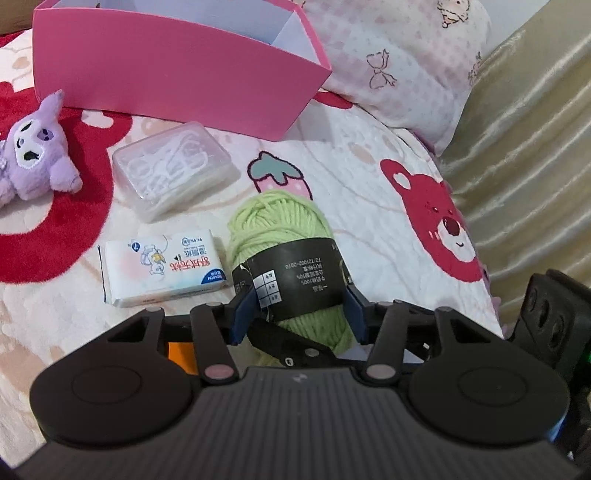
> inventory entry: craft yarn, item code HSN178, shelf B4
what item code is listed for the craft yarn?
the item code is HSN178.
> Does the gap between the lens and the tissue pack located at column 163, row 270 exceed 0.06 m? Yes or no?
Yes.
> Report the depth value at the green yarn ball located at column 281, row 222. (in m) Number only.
0.170
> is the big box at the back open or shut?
open
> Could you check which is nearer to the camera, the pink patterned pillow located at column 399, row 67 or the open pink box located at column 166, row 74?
open pink box
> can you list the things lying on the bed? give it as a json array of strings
["pink box", "purple plush toy", "clear plastic case", "small white packet", "green yarn", "pillow"]
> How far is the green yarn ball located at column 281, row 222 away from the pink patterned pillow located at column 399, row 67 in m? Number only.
0.362
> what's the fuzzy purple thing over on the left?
a small plush toy
